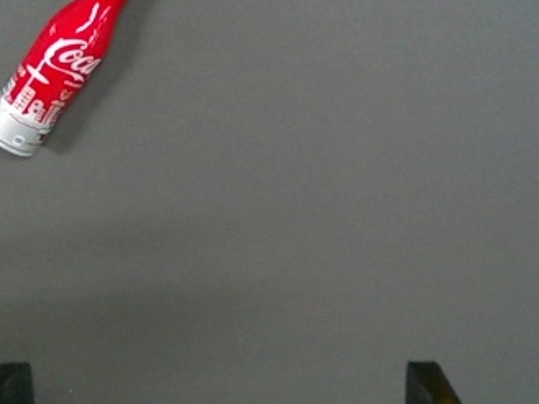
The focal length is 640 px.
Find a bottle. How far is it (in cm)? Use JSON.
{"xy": [68, 50], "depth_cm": 53.9}
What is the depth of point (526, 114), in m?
0.583
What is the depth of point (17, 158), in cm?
59.6
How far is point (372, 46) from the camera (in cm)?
57.2
